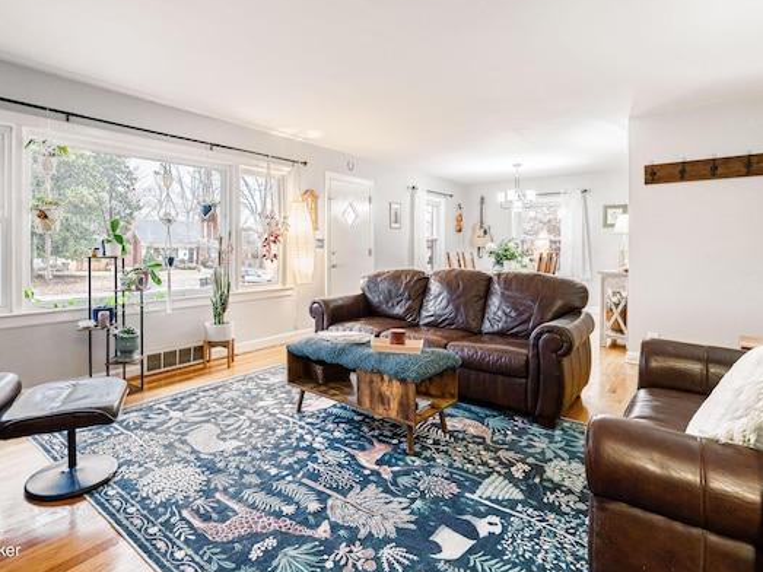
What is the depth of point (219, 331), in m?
4.05
